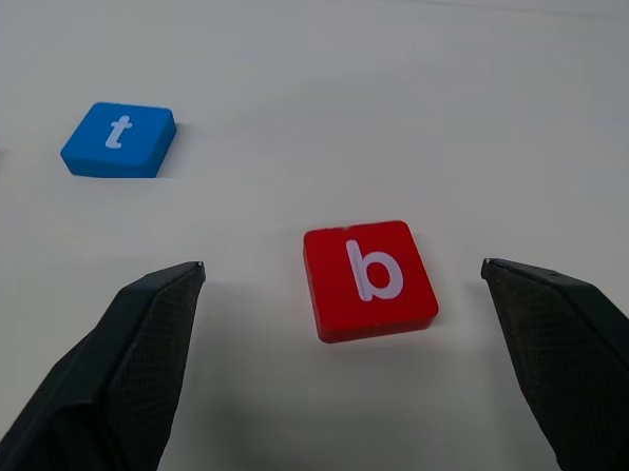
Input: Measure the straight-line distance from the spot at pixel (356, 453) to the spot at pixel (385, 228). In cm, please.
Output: About 6.1 cm.
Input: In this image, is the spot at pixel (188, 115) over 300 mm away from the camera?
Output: No.
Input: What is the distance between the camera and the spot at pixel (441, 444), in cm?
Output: About 9.5 cm.
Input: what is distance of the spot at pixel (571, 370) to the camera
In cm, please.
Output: About 7.1 cm.
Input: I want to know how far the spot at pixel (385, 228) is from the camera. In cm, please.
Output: About 12.4 cm.
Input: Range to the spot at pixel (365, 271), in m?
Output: About 0.115 m.
